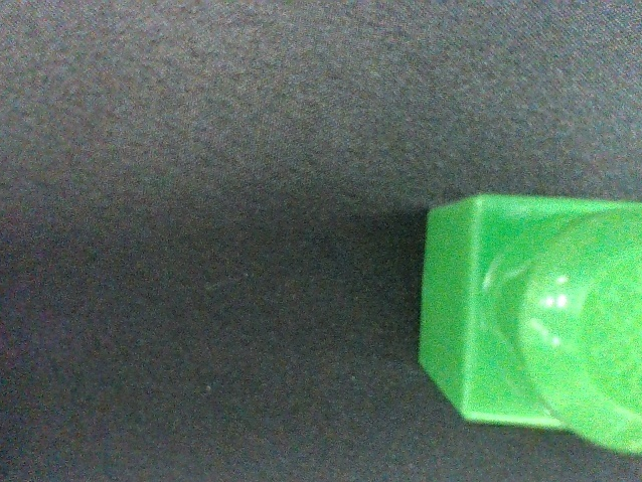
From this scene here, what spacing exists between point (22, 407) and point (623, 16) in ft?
0.45

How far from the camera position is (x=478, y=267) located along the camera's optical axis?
0.08 m

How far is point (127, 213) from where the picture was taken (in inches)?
4.70

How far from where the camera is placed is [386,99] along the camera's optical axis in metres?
0.12

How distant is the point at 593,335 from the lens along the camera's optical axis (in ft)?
0.21

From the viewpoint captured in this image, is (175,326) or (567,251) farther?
(175,326)

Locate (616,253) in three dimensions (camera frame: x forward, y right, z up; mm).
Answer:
(63, 30, -1)

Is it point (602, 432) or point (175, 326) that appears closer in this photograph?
point (602, 432)

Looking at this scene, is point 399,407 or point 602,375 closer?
point 602,375

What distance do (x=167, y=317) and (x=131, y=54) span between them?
51 millimetres

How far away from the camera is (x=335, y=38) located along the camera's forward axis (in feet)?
0.39

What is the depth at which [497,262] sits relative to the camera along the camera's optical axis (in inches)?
3.20

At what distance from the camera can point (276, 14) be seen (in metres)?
0.12

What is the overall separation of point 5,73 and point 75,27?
0.054 feet

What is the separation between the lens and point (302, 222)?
119mm

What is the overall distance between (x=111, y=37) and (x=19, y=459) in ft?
0.27

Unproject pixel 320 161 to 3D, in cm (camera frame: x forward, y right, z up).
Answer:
(11.9, 0.0, 1.5)

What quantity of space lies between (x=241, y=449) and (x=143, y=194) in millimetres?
53

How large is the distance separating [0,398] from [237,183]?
6.2 centimetres

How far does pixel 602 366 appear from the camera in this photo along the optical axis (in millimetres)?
63

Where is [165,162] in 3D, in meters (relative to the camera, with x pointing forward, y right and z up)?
(0.119, -0.030, 0.015)
